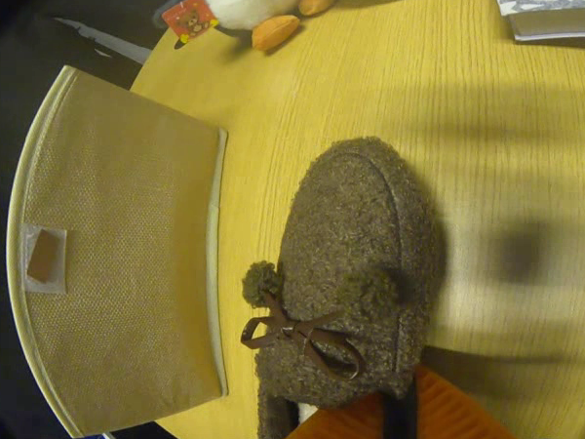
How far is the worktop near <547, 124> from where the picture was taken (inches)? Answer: about 5.4 inches
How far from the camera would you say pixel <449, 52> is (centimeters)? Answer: about 18.0 centimeters
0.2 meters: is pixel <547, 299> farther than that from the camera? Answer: no
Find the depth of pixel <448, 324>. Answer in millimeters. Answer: about 152 millimeters
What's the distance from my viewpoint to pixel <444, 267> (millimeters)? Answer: about 159 millimeters
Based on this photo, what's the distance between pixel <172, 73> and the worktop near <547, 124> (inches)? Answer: about 18.8 inches
